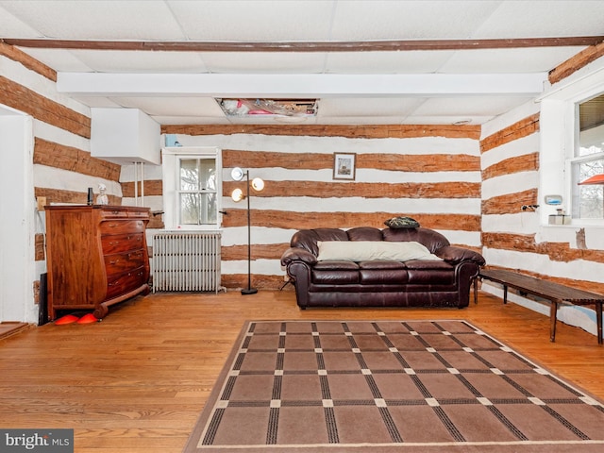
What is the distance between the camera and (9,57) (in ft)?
9.54

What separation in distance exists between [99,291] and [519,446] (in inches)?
139

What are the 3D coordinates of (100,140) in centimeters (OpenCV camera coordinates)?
(-249, -107, 412)

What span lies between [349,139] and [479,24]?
8.11 ft

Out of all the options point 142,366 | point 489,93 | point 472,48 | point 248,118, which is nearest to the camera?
point 142,366

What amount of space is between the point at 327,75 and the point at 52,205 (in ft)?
10.0

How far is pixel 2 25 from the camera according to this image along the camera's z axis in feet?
8.45

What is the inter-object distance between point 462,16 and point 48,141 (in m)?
3.93

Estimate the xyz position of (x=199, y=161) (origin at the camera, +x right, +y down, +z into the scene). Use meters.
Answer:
(-1.55, -0.98, 5.05)

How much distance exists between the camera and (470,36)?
8.95 ft

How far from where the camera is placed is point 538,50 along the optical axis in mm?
2975

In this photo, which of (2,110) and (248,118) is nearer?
(2,110)

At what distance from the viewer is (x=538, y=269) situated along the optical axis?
3664 millimetres

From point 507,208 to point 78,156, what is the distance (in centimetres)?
525

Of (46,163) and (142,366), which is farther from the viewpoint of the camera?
(46,163)

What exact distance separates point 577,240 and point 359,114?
2.78 m

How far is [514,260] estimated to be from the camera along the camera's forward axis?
4098 mm

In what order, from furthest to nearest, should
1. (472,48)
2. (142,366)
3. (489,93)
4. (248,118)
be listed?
(248,118)
(489,93)
(472,48)
(142,366)

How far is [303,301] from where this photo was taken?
3.77m

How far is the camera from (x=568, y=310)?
3.26 m

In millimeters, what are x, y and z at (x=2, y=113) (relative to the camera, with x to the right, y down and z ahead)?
(-2710, -1020, 3020)

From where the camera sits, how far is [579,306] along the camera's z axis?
3.14 metres
